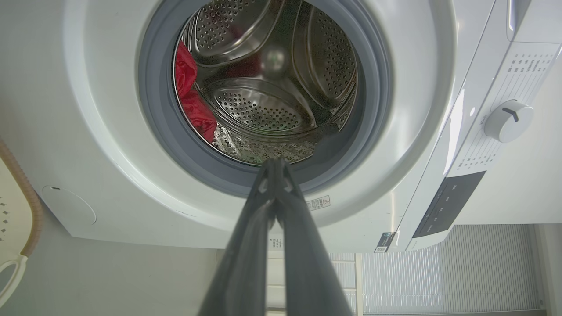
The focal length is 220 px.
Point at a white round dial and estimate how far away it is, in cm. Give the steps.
Position in the image: (508, 121)
Edges: (499, 140), (518, 101)
Apparent size = √((518 − 499)² + (140 − 101)²) = 43 px
True size ≈ 5.5 cm
Distance = focal length × true size / apparent size = 220 × 5.5 / 43 = 28.1 cm
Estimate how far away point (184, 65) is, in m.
0.422
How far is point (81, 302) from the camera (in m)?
0.518
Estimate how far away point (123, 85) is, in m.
0.299
